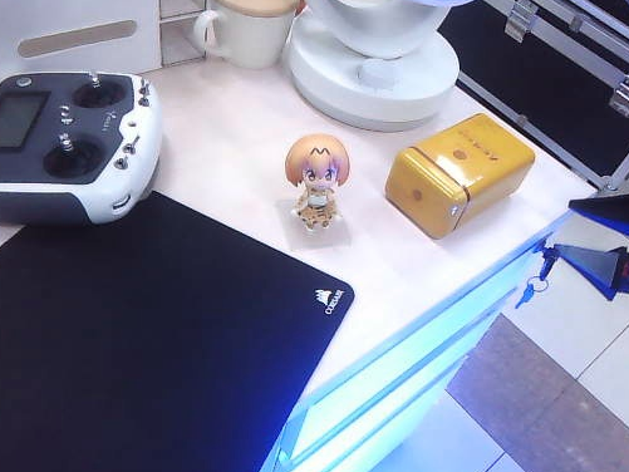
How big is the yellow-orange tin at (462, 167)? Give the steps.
Real size ≈ 14.5 cm
Edges: (399, 208), (513, 135)
Size in the image = √((513 - 399)² + (208 - 135)²) = 135 px
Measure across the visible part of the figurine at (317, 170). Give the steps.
Real size ≈ 8.3 cm
Edges: (310, 135), (330, 224)
Size in the image = √((330 - 310)² + (224 - 135)²) = 91 px
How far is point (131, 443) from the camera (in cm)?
38.5
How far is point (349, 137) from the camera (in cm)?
64.4
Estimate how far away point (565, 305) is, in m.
1.556
